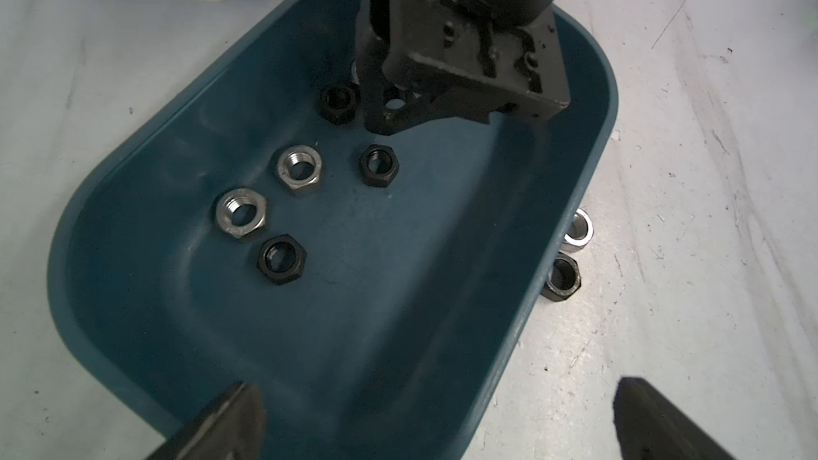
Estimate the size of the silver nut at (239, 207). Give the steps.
Actual size ≈ 2.3 cm
Edges: (231, 190), (251, 232)
Size in the image = √((251 - 231)² + (232 - 190)²) = 47 px
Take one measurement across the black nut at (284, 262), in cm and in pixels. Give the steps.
Actual size ≈ 2.4 cm
Edges: (264, 242), (299, 277)
Size in the image = √((299 - 264)² + (277 - 242)²) = 49 px
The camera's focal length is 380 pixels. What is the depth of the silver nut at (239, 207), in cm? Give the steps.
Distance = focal length × actual size / size in the image = 380 × 2.3 / 47 = 18.6 cm
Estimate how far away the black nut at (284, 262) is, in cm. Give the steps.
Distance = focal length × actual size / size in the image = 380 × 2.4 / 49 = 18.6 cm
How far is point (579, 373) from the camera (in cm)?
20.7
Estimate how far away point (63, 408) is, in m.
0.158
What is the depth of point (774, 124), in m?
0.305
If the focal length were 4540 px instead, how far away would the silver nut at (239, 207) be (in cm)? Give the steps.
Distance = focal length × actual size / size in the image = 4540 × 2.3 / 47 = 222.2 cm
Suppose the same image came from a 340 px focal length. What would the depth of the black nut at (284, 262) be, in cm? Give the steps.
Distance = focal length × actual size / size in the image = 340 × 2.4 / 49 = 16.7 cm
